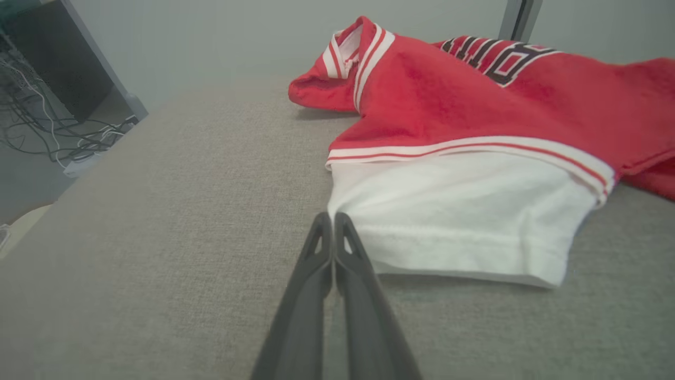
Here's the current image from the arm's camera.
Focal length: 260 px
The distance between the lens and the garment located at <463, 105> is 0.156 m.
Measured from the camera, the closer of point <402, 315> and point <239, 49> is point <402, 315>.
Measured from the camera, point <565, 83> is 0.146 m away.
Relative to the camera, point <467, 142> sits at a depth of 0.141 m.
